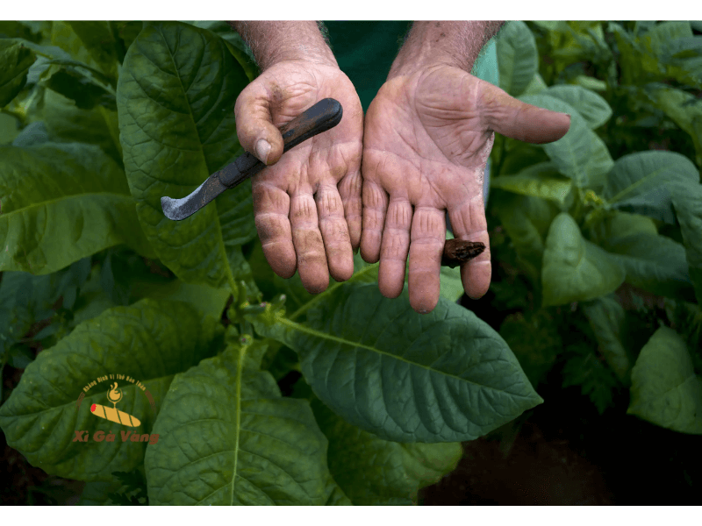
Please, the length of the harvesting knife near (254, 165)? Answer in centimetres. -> ~16.1 centimetres
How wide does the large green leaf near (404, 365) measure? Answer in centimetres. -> ~12.3 centimetres
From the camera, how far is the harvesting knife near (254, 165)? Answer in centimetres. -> ~53.4 centimetres
